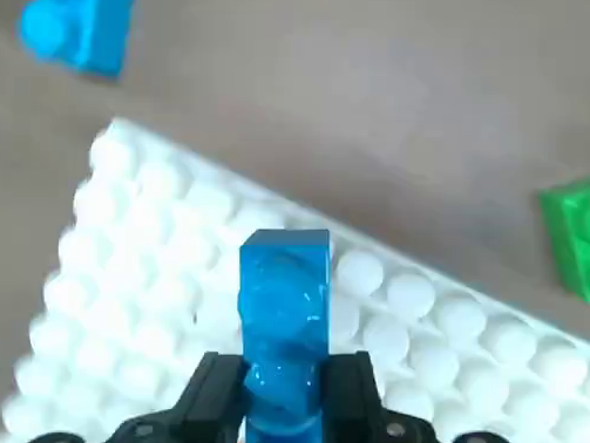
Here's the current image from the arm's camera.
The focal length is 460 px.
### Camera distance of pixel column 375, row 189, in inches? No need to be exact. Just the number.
11

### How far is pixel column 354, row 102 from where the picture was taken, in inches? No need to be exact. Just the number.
11

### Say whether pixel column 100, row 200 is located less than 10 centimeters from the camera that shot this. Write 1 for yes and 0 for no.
0

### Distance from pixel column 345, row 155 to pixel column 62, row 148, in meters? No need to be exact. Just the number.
0.19

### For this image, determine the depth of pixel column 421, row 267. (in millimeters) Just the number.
266

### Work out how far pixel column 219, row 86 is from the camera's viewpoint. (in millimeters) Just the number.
288

